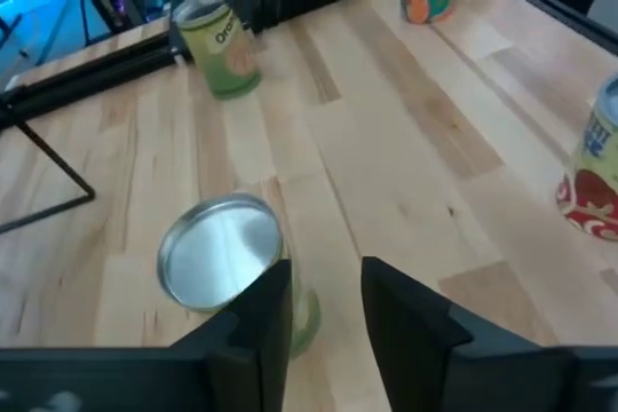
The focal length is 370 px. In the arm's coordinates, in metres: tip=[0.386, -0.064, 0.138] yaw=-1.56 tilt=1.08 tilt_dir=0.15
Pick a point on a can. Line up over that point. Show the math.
Can: at (221, 252)
Where the gripper would land: (374, 402)
Offset right in the image ~ -0.058 m
Offset up in the image ~ 0.049 m
Image right, in the arm's axes = (cos(yaw), sin(yaw)) = (cos(-1.56), sin(-1.56)) = (0.011, -1.000)
Image up, in the arm's axes = (-sin(yaw), cos(yaw)) = (1.000, 0.011)
Move = offset right * image right + offset up * image up = -0.058 * (0.011, -1.000) + 0.049 * (1.000, 0.011) = (0.048, 0.059) m
New position = tip + move = (0.386, -0.064) + (0.048, 0.059) = (0.434, -0.005) m
Distance to move = sqrt(0.048**2 + 0.059**2) = 0.076 m
Lined up already (within 0.02 m)? 0.076 >= 0.02, so no
